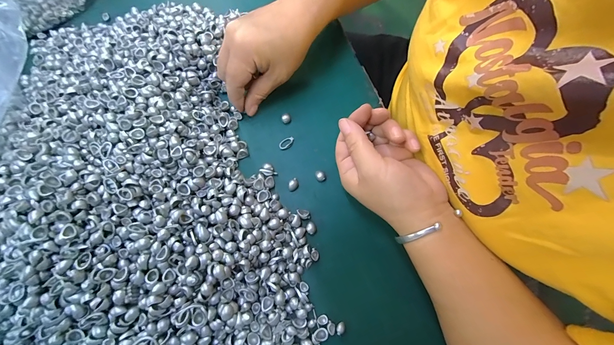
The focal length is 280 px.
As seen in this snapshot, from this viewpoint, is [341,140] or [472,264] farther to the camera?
[341,140]

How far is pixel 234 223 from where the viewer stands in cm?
25.5

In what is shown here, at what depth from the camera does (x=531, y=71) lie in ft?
0.530

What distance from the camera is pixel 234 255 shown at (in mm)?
240

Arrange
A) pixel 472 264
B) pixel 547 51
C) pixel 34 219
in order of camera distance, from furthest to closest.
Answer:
1. pixel 34 219
2. pixel 472 264
3. pixel 547 51

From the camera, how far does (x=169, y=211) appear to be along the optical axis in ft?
0.812

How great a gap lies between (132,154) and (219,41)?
6.48 inches

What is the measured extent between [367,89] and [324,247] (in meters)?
0.180

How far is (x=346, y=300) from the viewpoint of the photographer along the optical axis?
250 millimetres

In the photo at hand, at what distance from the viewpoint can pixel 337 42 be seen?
33.2 centimetres

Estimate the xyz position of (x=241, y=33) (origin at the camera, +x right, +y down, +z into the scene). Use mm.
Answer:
(-57, -120, 238)

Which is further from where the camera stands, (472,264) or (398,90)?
(398,90)

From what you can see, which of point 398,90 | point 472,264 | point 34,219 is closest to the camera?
point 472,264

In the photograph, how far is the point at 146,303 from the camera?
0.221 m

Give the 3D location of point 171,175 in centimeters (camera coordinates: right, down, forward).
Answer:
(-13.0, 0.3, 26.4)

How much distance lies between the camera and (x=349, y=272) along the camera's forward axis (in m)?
0.256

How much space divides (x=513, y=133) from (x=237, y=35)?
22.6 cm

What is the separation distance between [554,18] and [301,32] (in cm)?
18.5

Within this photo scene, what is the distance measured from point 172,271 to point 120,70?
8.52 inches

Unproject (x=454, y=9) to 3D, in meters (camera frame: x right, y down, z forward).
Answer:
(0.112, -0.124, 0.209)

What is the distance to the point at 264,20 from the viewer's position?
247 mm

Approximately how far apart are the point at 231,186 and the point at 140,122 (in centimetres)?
10.5

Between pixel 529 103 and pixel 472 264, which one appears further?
pixel 472 264
